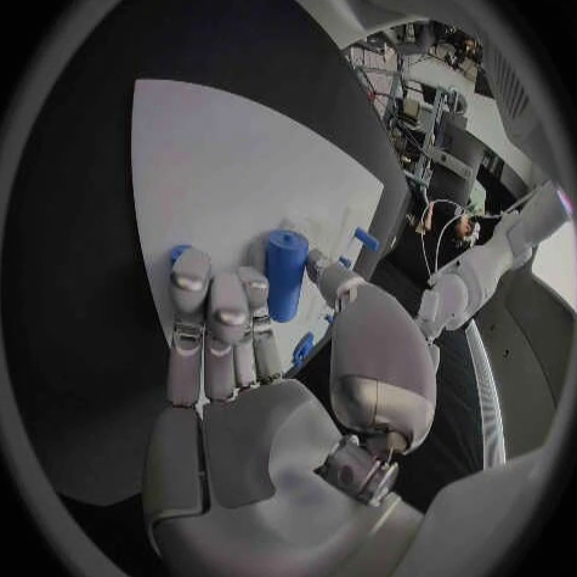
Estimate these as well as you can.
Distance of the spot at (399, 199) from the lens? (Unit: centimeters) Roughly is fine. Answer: 46 centimeters, roughly.
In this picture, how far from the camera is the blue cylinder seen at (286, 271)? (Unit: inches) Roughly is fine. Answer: 5 inches or so.
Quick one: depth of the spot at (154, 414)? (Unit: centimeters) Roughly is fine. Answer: Close to 13 centimeters.
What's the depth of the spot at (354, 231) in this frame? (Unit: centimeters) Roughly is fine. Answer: Looks like 26 centimeters.
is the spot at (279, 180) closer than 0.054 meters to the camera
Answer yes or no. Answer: no
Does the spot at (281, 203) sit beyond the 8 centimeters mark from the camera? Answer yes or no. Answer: yes
